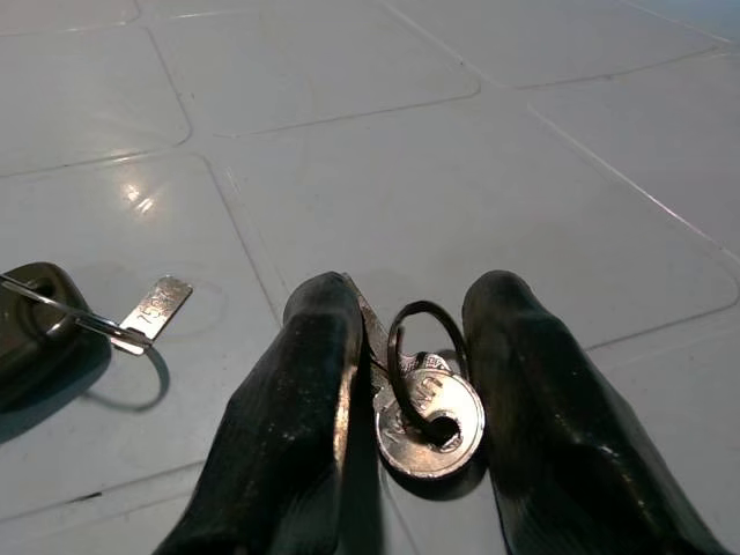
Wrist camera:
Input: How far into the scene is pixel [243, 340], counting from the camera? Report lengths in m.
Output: 0.113 m
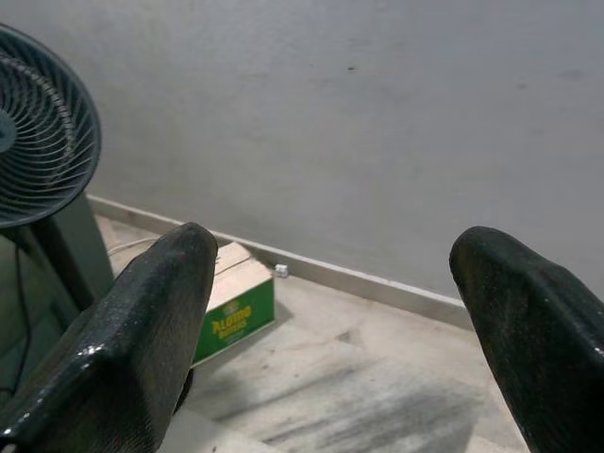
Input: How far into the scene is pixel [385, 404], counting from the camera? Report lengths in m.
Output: 0.911 m
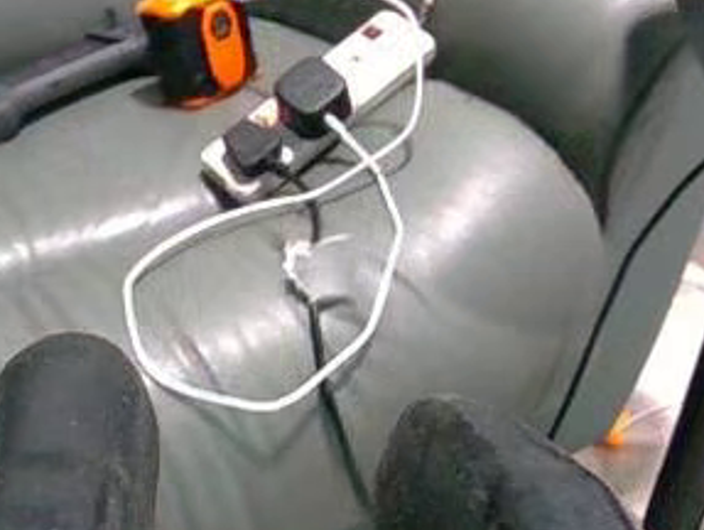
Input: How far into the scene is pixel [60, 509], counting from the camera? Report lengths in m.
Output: 0.064 m
